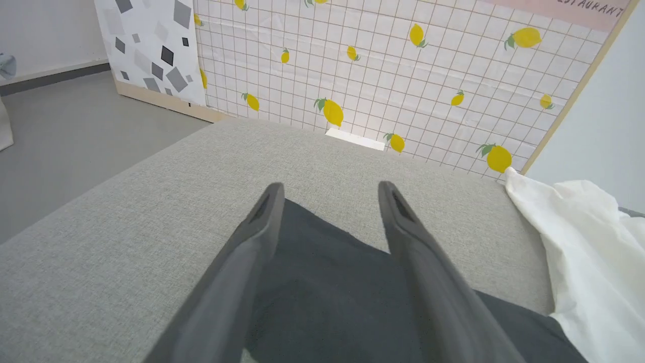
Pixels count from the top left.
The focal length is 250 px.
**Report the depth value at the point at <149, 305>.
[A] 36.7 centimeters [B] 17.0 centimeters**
[B]

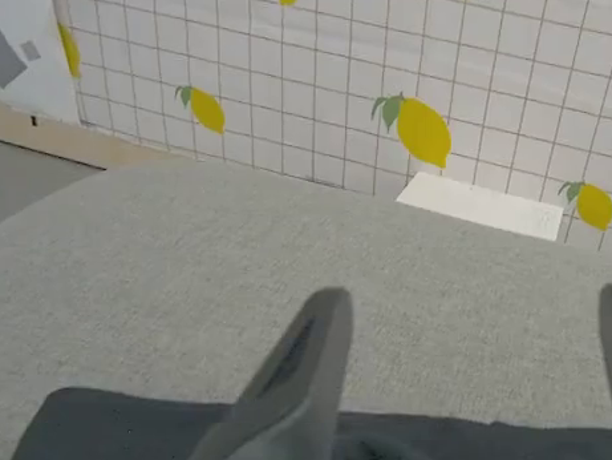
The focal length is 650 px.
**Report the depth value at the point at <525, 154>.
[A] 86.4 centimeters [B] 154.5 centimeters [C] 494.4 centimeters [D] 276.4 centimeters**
[A]

